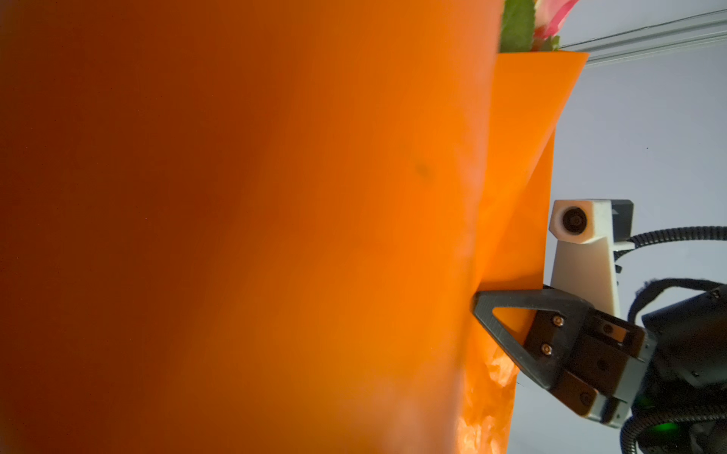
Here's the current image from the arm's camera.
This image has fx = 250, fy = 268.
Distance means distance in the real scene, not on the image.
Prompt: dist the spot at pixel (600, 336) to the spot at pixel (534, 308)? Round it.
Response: ~5 cm.

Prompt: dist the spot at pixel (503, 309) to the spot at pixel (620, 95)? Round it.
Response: ~59 cm.

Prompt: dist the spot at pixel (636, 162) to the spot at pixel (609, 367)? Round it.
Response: ~54 cm.

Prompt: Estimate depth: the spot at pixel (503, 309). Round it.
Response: ~19 cm.

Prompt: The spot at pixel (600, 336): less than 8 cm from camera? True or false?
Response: False.

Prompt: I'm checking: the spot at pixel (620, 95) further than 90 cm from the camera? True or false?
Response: False.

